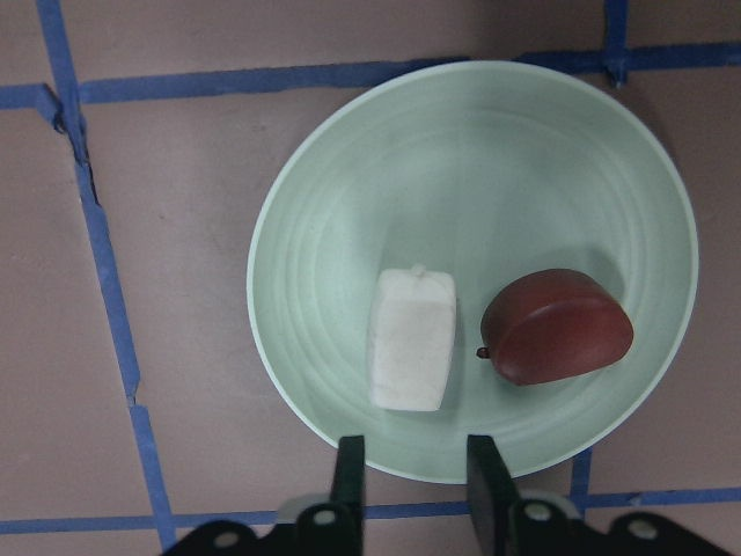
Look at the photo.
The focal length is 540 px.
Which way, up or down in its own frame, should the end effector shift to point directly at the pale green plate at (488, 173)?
Up
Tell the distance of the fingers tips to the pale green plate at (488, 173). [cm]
Roughly 14.1 centimeters
